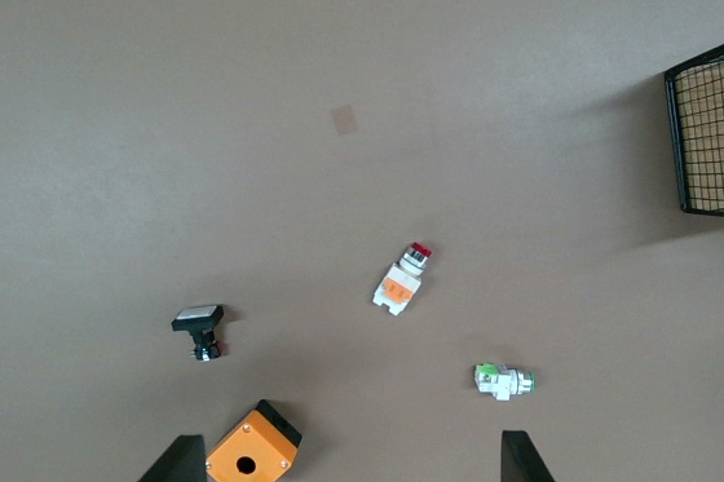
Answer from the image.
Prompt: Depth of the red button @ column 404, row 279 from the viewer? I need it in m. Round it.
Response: 0.56

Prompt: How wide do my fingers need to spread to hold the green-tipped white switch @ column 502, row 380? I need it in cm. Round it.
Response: 4

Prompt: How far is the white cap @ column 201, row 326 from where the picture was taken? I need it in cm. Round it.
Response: 57

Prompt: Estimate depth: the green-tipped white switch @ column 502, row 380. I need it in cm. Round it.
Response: 56

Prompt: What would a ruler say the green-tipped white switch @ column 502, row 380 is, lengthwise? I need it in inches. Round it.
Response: 3

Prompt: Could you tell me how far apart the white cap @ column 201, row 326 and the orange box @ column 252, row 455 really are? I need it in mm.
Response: 156

